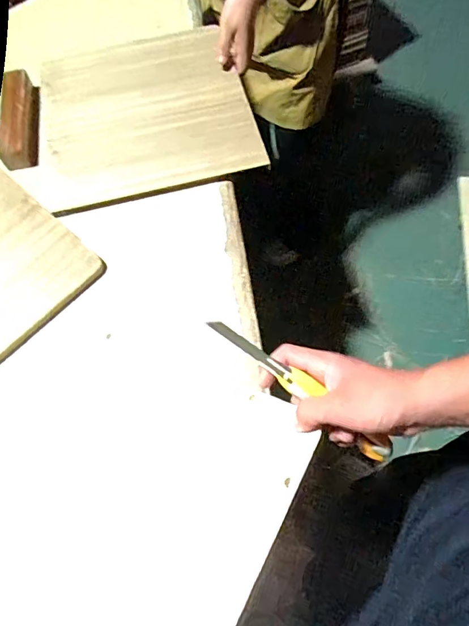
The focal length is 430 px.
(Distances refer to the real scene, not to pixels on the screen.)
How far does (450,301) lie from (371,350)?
341mm

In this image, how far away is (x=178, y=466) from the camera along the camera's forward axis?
526 mm

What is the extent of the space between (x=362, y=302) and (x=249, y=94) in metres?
0.827

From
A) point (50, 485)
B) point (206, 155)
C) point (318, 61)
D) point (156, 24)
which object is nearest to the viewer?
point (50, 485)

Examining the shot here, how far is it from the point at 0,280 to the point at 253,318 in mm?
385

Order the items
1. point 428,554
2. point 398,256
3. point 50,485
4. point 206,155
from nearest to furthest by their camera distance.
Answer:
point 428,554, point 50,485, point 206,155, point 398,256

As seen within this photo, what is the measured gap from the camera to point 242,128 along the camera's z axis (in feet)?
2.343

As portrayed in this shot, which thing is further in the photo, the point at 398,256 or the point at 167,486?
the point at 398,256

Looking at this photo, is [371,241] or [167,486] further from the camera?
[371,241]

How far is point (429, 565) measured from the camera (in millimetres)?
411

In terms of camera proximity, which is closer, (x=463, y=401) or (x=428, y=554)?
(x=463, y=401)

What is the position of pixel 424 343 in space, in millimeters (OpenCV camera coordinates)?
(678, 110, 1533)

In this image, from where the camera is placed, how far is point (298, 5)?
86.8 centimetres

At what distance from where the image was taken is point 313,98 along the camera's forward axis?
41.99 inches

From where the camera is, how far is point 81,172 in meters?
0.709

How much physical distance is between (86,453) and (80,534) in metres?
0.090

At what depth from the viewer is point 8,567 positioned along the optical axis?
0.453 metres

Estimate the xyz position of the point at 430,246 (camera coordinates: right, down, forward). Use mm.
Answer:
(712, -240, 1563)

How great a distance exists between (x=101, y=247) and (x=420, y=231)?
4.201 ft

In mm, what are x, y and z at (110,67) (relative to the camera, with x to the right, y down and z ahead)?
(-225, -447, 782)

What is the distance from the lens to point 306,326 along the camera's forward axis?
1.647 m

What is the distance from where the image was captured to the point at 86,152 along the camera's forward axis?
0.724 metres

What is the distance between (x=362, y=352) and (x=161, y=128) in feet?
3.682
